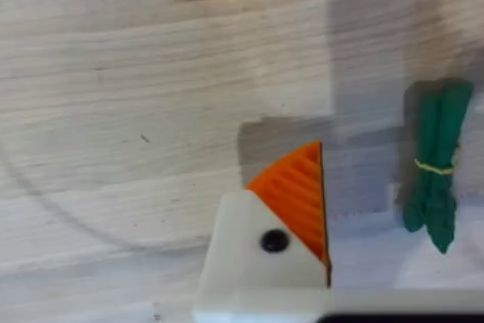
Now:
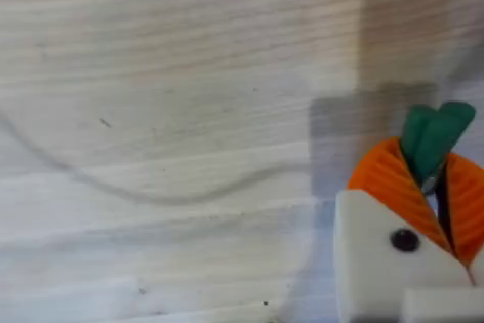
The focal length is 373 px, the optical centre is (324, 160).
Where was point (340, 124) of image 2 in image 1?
[358, 136]
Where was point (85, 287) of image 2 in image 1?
[104, 313]
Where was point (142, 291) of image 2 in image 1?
[156, 317]
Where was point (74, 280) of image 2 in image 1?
[94, 305]
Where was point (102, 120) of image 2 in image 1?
[143, 136]
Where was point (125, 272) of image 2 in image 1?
[147, 294]
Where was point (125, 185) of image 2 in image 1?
[157, 199]
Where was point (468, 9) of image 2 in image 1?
[462, 34]
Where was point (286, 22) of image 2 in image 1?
[312, 46]
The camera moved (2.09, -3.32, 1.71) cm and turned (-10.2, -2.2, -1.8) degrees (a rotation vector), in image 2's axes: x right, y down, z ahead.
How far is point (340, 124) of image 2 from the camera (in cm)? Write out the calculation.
In image 1: (358, 136)
Lens distortion: small
Corrected for the turn = (358, 136) rotated by (10.2, 2.2, 1.8) degrees = (376, 69)
Disparity in y = 69 - 124 = -55 px
Pixels from centre = 69 - 160 = -91 px
Depth = (focal length × move down - pixels from centre × move ahead) / disparity = (373 × (-3.32) - (-91) × 1.71) / (-55) = (-1238.36 - (-155.61)) / (-55) = -1082.75 / (-55) = 19.7 cm
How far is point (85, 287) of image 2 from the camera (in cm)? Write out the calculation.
In image 1: (104, 313)
Lens distortion: small
Corrected for the turn = (104, 313) rotated by (10.2, 2.2, 1.8) degrees = (130, 232)
Disparity in y = 232 - 287 = -55 px
Pixels from centre = 232 - 160 = 72 px
Depth = (focal length × move down - pixels from centre × move ahead) / disparity = (373 × (-3.32) - 72 × 1.71) / (-55) = (-1238.36 - 123.12) / (-55) = -1361.48 / (-55) = 24.8 cm
